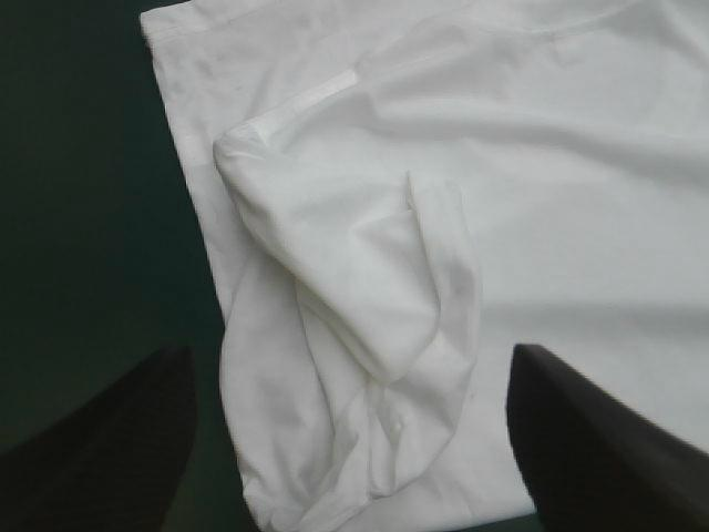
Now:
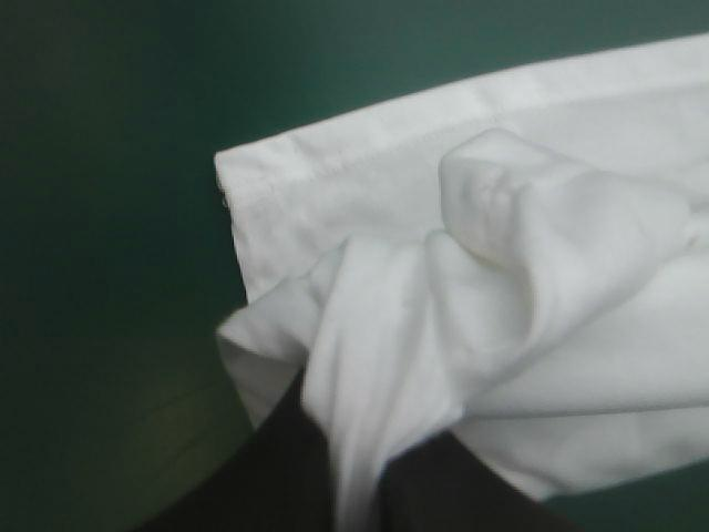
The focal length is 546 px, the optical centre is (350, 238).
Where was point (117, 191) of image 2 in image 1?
[68, 36]
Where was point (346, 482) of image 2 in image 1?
moved
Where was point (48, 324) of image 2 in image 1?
[12, 127]
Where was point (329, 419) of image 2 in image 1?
moved
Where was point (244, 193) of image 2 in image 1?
[160, 37]
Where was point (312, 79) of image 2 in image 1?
out of view
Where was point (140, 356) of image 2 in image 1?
[81, 146]
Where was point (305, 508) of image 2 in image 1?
on the gripper
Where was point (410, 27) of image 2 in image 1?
out of view
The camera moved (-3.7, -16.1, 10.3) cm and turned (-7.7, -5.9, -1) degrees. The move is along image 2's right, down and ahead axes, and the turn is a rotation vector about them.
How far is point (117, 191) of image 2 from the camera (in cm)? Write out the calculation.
Same point in image 1: (68, 36)
Lens distortion: small
Without the rotation = (68, 36) rotated by (7.7, 5.9, 1) degrees = (126, -45)
Disparity in y = -45 − 191 = -236 px
Pixels from centre = -45 − 238 = -283 px
Depth = (focal length × move down − pixels from centre × move ahead) / disparity = (546 × (-16.1) − (-283) × 10.3) / (-236) = (-8790.6 − (-2914.9)) / (-236) = -5875.7 / (-236) = 24.9 cm
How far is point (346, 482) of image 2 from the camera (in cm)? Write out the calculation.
Same point in image 1: it moved, so can't triangulate
Estimated depth ≈ 8.0 cm
